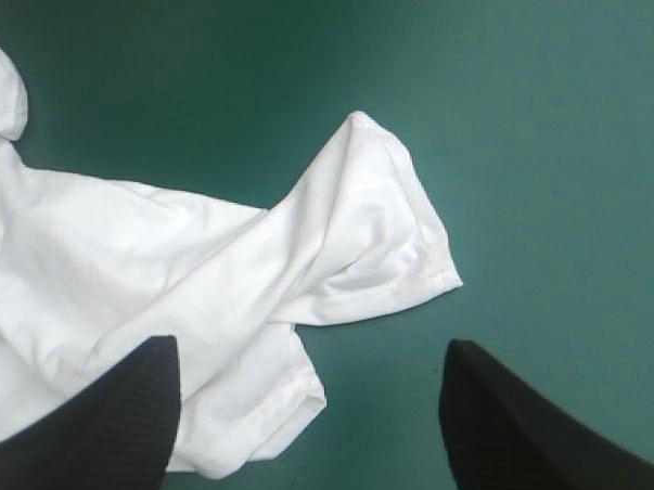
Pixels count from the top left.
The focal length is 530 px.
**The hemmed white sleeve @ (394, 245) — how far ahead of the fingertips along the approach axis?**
23.7 centimeters

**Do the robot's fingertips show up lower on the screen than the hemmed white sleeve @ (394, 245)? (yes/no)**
yes

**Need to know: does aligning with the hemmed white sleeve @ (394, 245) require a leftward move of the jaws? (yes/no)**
no

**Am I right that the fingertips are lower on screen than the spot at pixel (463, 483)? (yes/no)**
no

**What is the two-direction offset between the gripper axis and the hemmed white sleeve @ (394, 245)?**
right: 5.8 centimeters / down: 6.3 centimeters

